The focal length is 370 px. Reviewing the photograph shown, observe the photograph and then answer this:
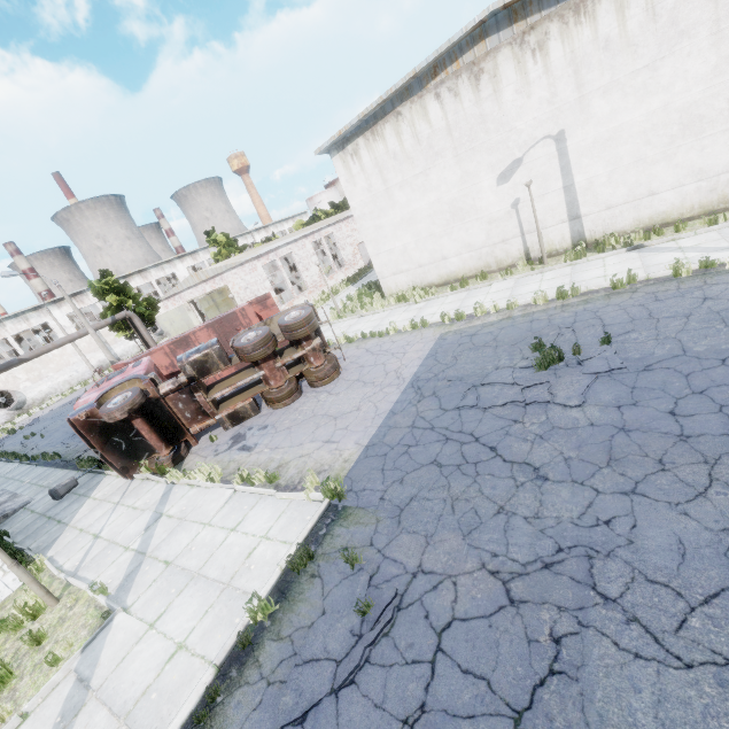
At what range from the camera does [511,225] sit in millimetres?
15836

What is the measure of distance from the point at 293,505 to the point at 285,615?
7.93ft

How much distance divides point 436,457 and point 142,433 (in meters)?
9.58

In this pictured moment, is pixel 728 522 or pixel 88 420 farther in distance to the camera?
pixel 88 420

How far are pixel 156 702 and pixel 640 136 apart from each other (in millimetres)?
19162

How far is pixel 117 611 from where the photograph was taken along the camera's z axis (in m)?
6.85

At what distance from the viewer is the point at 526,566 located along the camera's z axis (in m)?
4.78

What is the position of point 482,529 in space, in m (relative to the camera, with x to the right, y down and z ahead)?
(1.77, 2.48, 5.50)

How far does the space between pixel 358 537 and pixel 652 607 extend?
3.99 meters

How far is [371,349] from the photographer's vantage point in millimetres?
14525

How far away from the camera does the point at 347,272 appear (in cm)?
3442

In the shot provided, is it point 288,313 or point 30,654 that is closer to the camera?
point 30,654

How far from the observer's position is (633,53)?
11.8 m

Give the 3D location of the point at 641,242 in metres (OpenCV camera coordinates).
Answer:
(9.93, -4.37, 13.22)

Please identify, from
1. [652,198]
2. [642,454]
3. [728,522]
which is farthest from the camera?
[652,198]

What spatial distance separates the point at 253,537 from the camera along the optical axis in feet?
24.2

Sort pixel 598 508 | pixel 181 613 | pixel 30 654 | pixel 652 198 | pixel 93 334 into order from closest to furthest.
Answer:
pixel 598 508 → pixel 181 613 → pixel 30 654 → pixel 652 198 → pixel 93 334

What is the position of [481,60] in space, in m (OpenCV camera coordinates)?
(4.29, -11.16, 13.51)

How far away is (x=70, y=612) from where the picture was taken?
7.58 meters

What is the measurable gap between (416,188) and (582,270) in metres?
8.07

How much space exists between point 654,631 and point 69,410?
38824 mm

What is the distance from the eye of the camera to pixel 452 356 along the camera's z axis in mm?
11100

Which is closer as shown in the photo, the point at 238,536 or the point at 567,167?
the point at 238,536
